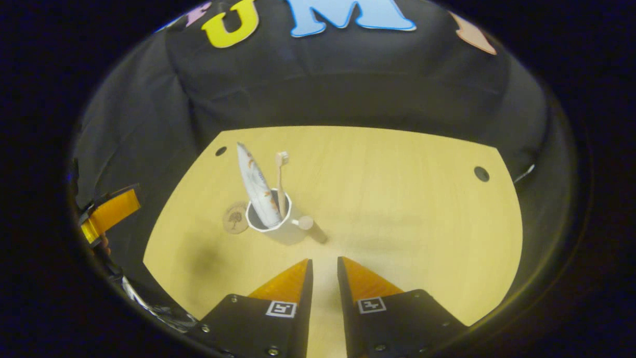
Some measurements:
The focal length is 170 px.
**From the viewpoint of this shot, is the pale wooden desk at pixel column 382, row 200 under 16 cm away?
Options: Yes | No**
No

**From the viewpoint of this shot, is the white toothpaste tube at pixel column 255, row 180 under 30 cm away?
Options: Yes | No**
Yes

**From the viewpoint of this shot, is point column 395, row 199 under 20 cm away?
Options: No | Yes**
No

**From the viewpoint of this shot, is the white cup at pixel column 279, row 229 under 39 cm away?
Options: No | Yes**
Yes

**From the viewpoint of this shot, is point column 345, row 254 under 10 cm away?
Options: Yes | No**
No

**From the viewpoint of this shot, is point column 452, row 242 under 40 cm away?
Options: No | Yes**
Yes

